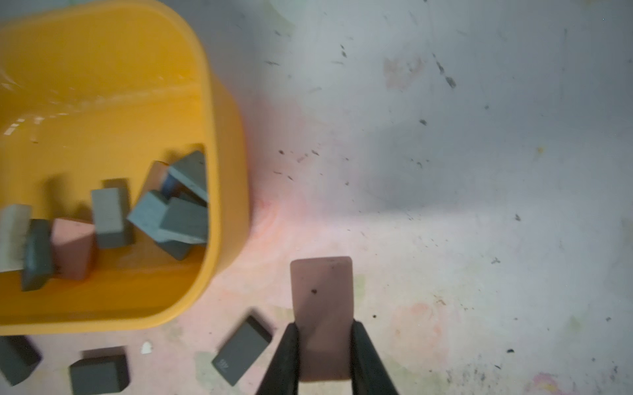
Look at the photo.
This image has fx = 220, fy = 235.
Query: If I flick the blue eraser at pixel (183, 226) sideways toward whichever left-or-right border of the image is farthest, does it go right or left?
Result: right
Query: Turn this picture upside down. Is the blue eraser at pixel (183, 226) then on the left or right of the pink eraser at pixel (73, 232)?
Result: left
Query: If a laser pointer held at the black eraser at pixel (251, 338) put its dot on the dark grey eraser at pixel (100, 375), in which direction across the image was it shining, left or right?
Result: left
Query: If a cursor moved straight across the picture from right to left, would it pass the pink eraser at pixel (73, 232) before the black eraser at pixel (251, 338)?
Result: no
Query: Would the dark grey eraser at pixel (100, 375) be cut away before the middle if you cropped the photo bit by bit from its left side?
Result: yes
